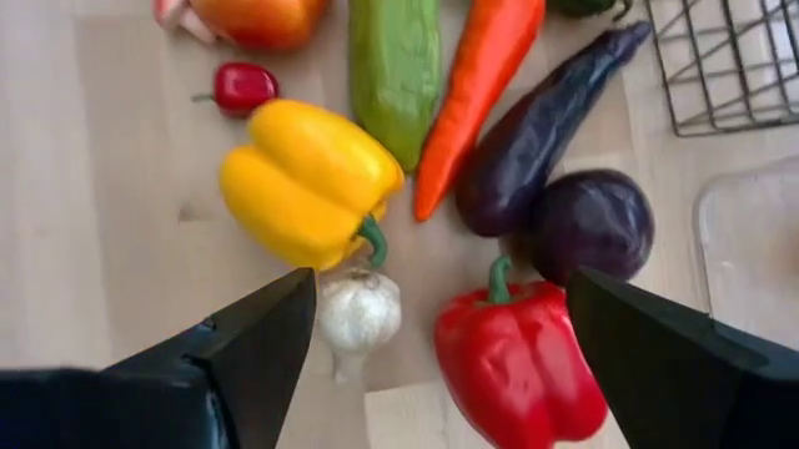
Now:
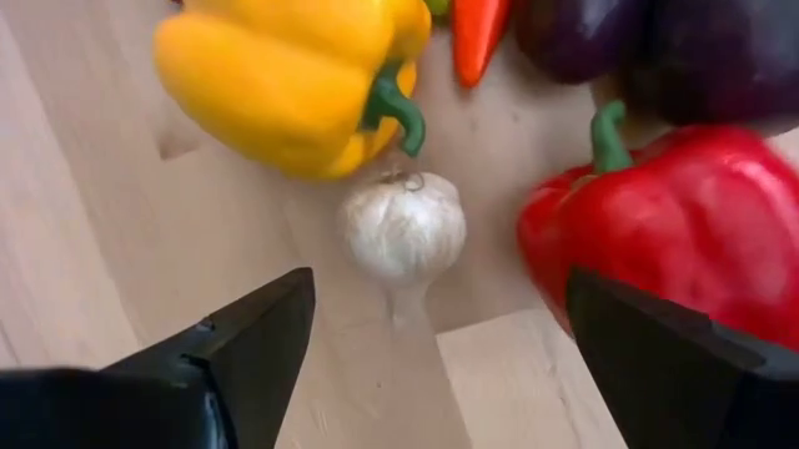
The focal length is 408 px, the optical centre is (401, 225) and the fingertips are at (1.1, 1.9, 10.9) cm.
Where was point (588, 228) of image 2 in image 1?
[476, 338]
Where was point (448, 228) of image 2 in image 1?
[389, 319]
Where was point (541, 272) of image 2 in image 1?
[444, 361]
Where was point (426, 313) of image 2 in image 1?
[361, 376]
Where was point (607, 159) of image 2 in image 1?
[495, 293]
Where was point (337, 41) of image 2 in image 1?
[346, 197]
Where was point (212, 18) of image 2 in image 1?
[267, 160]
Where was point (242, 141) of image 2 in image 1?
[265, 238]
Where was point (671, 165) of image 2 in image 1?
[527, 308]
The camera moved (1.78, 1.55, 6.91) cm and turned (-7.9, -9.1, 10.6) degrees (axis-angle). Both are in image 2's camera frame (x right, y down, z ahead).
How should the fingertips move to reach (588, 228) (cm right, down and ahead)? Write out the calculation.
In image 1: (476, 338)
Lens distortion: small
With the camera's turn undone = (476, 338) rotated by (7.9, 9.1, -10.6) degrees = (557, 261)
Shift in y = 261 - 228 = 33 px
Pixels from centre = 261 - 225 = 36 px
Depth = (focal length * move down - pixels from centre * move ahead) / shift = (408 * 1.55 - 36 * 6.91) / 33 = (632.4 - 248.76) / 33 = 383.64 / 33 = 11.6 cm
Right of the camera = (x - centre x) * depth / focal length = (588 - 401) * 11.6 / 408 = 5.3 cm
Down from the camera = (y - centre y) * depth / focal length = (228 - 225) * 11.6 / 408 = 0.1 cm
From the fingertips = (right, down, depth) - fingertips = (5.3, 0.1, 11.6) - (1.1, 1.9, 10.9) = (4.2, -1.8, 0.7) cm
Between the fingers? maybe
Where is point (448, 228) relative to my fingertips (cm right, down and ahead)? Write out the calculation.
In image 1: (389, 319)
Lens distortion: small
With the camera's turn undone = (389, 319) rotated by (7.9, 9.1, -10.6) degrees = (466, 257)
Shift in y = 257 - 228 = 29 px
Pixels from centre = 257 - 225 = 32 px
Depth = (focal length * move down - pixels from centre * move ahead) / shift = (408 * 1.55 - 32 * 6.91) / 29 = (632.4 - 221.12) / 29 = 411.28 / 29 = 14.2 cm
Right of the camera = (x - centre x) * depth / focal length = (448 - 401) * 14.2 / 408 = 1.6 cm
Down from the camera = (y - centre y) * depth / focal length = (228 - 225) * 14.2 / 408 = 0.1 cm
From the fingertips = (right, down, depth) - fingertips = (1.6, 0.1, 14.2) - (1.1, 1.9, 10.9) = (0.5, -1.8, 3.3) cm
Between the fingers? no
